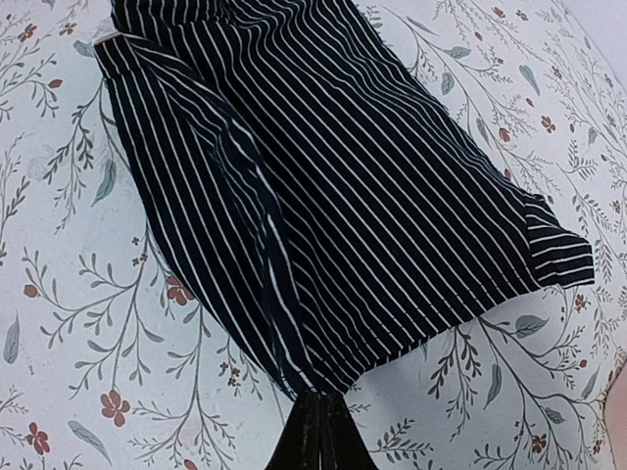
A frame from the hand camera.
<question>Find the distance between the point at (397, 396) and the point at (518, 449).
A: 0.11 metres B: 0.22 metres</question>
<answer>A</answer>
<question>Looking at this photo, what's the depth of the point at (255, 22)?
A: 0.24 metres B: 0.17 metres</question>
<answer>B</answer>
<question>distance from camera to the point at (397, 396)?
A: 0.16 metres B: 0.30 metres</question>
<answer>A</answer>
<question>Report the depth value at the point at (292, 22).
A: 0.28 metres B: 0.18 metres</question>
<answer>B</answer>
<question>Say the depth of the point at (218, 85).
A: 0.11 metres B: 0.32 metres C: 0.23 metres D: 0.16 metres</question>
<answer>D</answer>
